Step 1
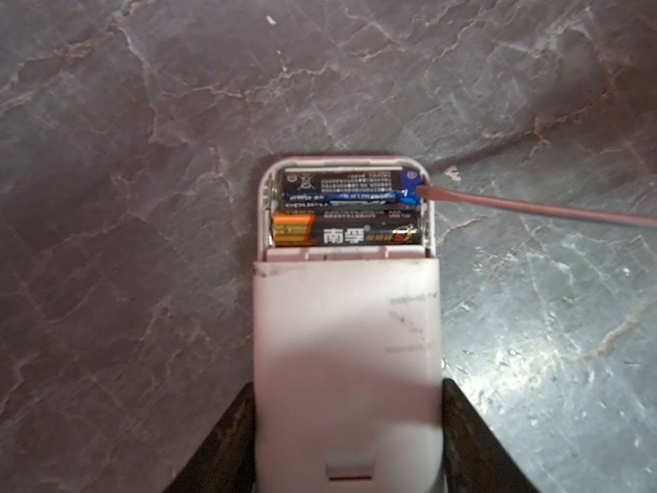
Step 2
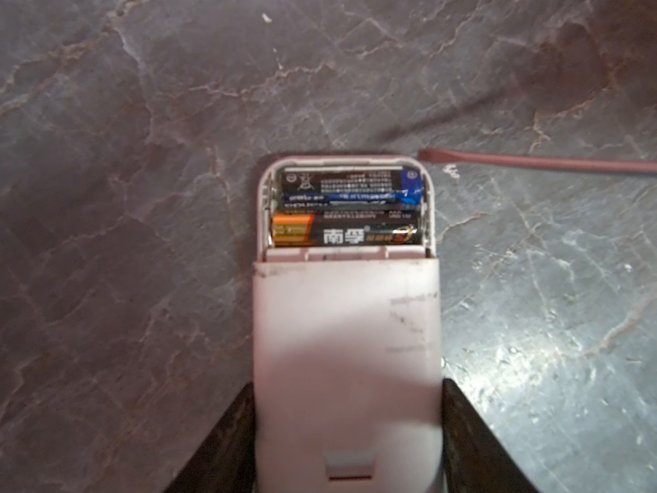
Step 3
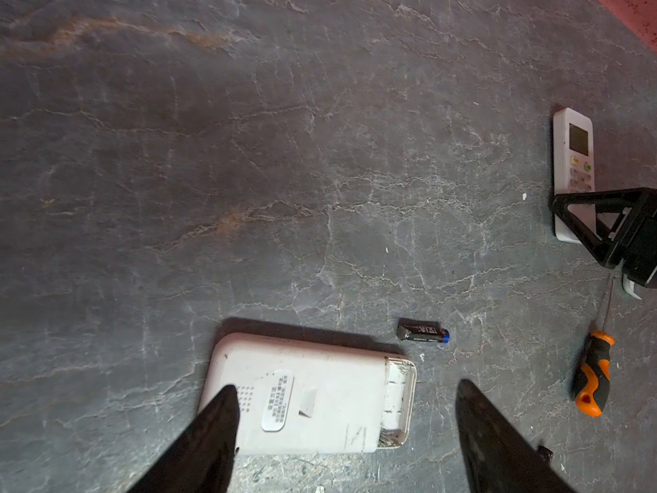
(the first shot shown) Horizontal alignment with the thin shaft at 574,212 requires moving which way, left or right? Looks like right.
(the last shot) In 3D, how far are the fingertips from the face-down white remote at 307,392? 3.4 inches away.
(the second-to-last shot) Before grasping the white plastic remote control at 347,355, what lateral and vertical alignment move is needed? Needs 0.0 inches right and 0.8 inches up to point at the white plastic remote control at 347,355.
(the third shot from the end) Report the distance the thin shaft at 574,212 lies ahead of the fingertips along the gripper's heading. Around 1.3 inches to go.
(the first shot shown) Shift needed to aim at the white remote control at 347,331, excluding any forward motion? 0.0 inches right and 1.0 inches up, then it's aligned.
